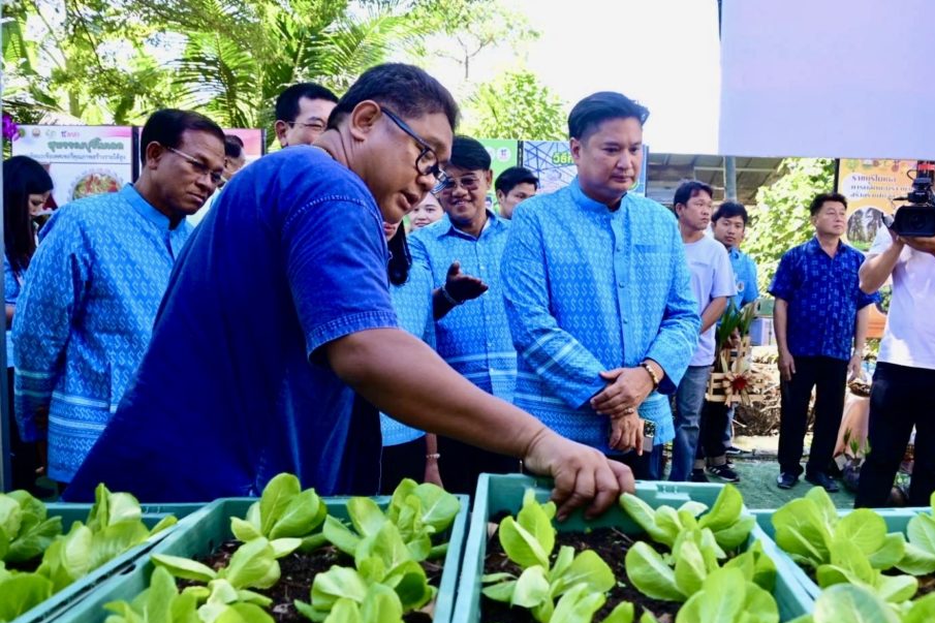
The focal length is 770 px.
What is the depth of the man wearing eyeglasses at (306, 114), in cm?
287.1
